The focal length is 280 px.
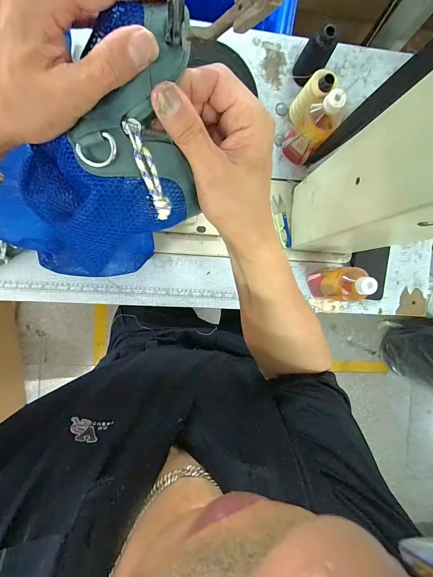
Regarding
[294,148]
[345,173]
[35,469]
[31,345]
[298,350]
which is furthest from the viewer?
[31,345]

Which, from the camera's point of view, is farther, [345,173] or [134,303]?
[134,303]

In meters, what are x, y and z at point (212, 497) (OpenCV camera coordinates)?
(-0.003, 0.144, 0.194)

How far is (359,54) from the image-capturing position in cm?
64.0

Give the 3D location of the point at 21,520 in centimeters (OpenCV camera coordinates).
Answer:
(-11.6, 13.9, 17.1)

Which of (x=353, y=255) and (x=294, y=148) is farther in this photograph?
(x=353, y=255)

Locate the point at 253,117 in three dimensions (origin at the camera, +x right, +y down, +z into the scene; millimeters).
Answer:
(25, -114, 191)

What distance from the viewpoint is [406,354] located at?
1272 mm

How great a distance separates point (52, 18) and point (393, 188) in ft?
1.120

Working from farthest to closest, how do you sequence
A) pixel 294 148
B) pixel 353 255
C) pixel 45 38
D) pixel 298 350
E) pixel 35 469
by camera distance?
1. pixel 353 255
2. pixel 294 148
3. pixel 298 350
4. pixel 35 469
5. pixel 45 38

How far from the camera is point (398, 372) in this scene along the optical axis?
4.459 feet

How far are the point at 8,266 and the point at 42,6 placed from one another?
0.571 m

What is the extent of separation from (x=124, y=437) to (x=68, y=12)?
297mm

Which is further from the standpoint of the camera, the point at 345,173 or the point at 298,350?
the point at 345,173

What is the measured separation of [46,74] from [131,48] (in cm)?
4.9

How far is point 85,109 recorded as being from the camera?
17.9 centimetres

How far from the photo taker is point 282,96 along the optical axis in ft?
2.069

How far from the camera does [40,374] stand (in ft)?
4.344

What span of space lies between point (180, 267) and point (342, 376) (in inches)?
48.91

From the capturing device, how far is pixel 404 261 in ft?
2.206

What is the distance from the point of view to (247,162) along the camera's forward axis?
19.4 centimetres

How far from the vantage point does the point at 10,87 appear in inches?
6.44

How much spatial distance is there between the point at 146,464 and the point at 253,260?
0.188m
